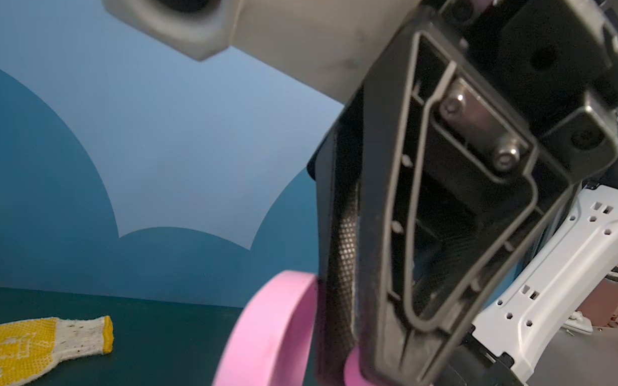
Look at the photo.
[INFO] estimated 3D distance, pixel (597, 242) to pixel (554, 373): 34.1 centimeters.
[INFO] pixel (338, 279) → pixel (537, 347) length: 29.2 centimeters.
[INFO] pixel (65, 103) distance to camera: 56.1 centimeters.
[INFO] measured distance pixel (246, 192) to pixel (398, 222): 52.3 centimeters.
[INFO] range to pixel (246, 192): 58.8 centimeters.
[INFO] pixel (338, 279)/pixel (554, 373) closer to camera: Pixel (338, 279).
